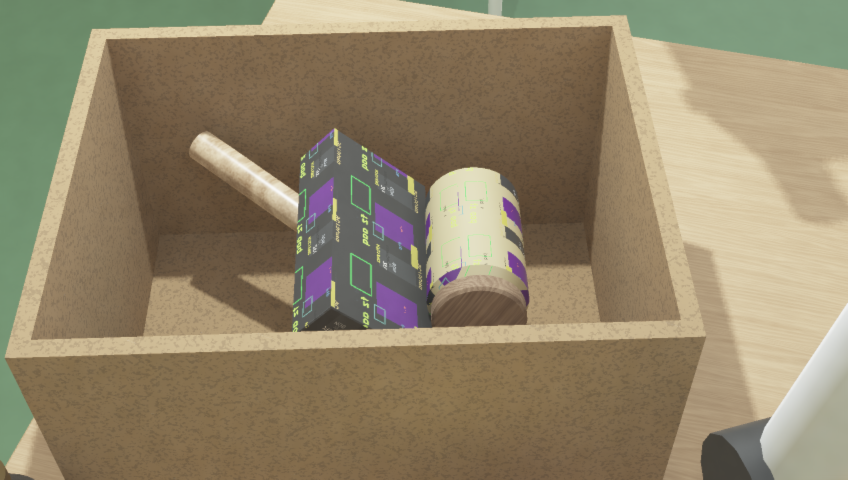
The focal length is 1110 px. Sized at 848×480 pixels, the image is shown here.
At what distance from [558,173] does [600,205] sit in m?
0.06

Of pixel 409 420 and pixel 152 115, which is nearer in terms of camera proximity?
pixel 409 420

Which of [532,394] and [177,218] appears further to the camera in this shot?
[177,218]

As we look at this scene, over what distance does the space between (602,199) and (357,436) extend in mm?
305

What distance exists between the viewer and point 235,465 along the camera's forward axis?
728 millimetres

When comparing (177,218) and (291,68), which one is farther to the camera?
(177,218)

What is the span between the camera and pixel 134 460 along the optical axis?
0.72 m

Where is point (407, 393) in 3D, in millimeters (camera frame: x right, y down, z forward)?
(-10, 93, 671)

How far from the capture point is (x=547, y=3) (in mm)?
2511

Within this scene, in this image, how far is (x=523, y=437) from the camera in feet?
2.34

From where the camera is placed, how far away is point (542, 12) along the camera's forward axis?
8.167 feet

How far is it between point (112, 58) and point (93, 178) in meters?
0.11

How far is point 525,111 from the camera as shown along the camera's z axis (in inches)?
35.02

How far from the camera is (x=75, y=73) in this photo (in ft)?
7.75

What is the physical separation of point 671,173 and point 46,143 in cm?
154.4

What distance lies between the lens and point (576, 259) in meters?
0.96

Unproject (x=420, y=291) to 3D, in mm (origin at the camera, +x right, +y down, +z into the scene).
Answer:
(-2, 36, 785)

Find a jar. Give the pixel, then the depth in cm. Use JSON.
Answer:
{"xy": [475, 251], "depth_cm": 75.5}
